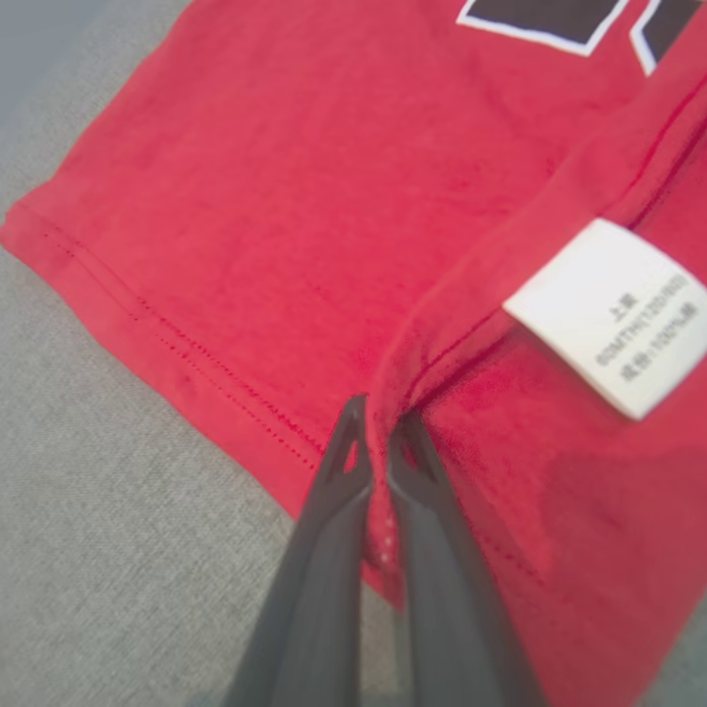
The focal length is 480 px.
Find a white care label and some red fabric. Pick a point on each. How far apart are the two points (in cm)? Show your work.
White care label: pixel (613, 302), depth ≈ 9.0 cm
Red fabric: pixel (347, 158), depth ≈ 13.8 cm
Offset in the image plane ≈ 7.3 cm
Depth offset = 13.8 - 9.0 = 4.8 cm
Distance = √(offset in the image plane² + depth offset²) = √(7.3² + 4.8²) = 8.7 cm
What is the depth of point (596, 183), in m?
0.11
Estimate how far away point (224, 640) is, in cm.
11.2
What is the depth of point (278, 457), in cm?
11.8
